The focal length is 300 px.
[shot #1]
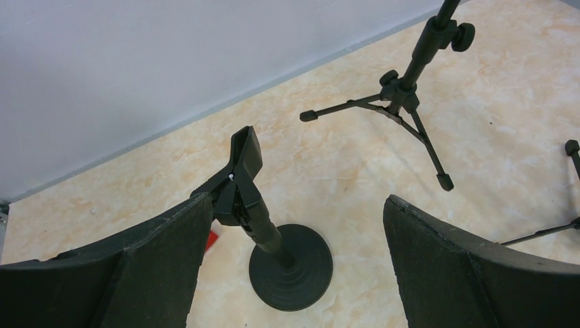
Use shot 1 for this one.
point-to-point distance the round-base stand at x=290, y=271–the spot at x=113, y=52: 423 mm
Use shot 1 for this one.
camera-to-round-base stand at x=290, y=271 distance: 369 mm
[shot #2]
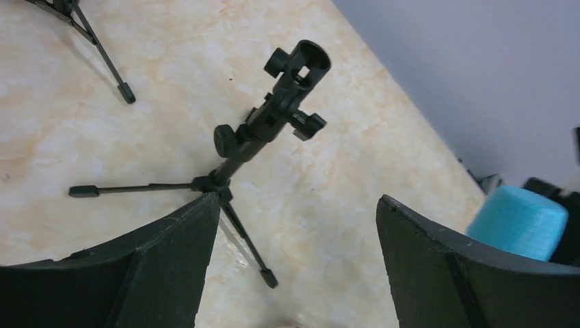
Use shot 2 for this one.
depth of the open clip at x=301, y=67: 194 mm
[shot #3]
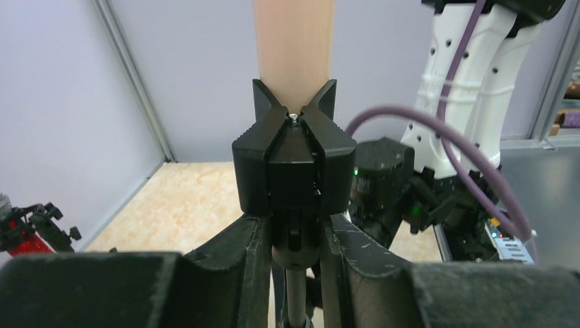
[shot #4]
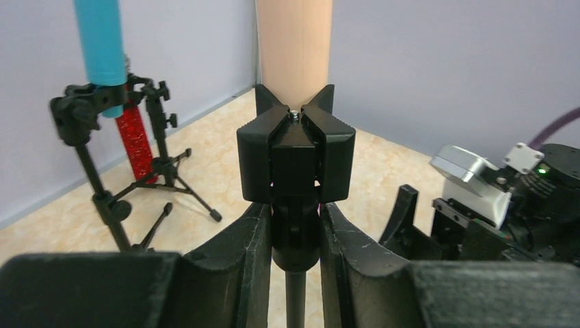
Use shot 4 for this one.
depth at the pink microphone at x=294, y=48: 125 mm
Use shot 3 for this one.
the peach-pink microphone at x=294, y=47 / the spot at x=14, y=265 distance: 117 mm
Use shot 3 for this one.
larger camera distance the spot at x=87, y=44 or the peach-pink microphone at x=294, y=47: The spot at x=87, y=44
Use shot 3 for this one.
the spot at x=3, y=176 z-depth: 514 mm
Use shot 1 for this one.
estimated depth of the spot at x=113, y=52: 455 mm
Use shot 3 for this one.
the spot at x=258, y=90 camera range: 140 mm
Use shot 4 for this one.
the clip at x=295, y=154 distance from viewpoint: 99 mm
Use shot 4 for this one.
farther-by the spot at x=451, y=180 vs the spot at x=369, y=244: 193 mm
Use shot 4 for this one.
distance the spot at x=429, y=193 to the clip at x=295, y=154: 574 mm
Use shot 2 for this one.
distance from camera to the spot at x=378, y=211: 147 mm
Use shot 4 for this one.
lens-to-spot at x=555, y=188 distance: 258 mm
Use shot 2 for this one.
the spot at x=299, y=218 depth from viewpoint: 368 mm
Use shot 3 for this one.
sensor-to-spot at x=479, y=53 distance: 290 mm
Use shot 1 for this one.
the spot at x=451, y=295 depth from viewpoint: 82 mm
